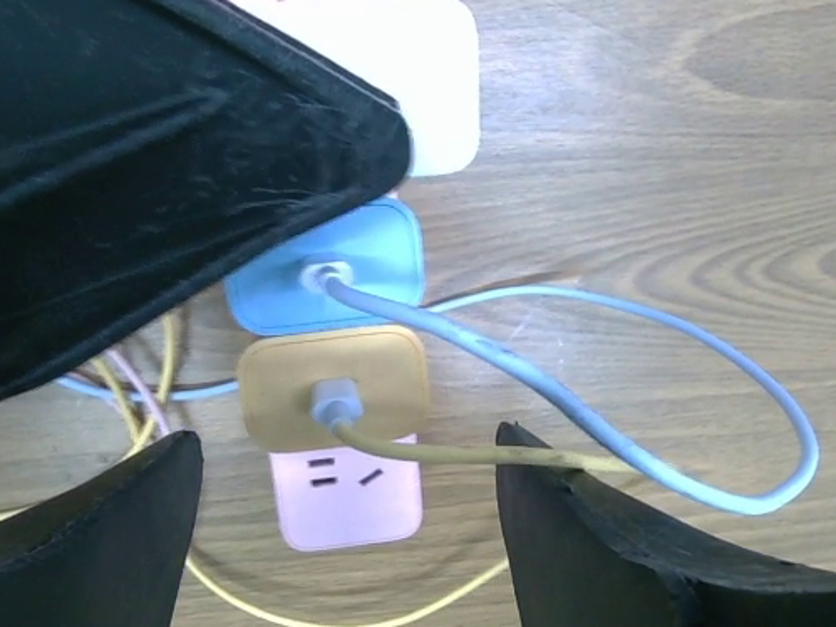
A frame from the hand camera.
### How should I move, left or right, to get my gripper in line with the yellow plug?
left

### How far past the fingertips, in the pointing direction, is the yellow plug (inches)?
0.4

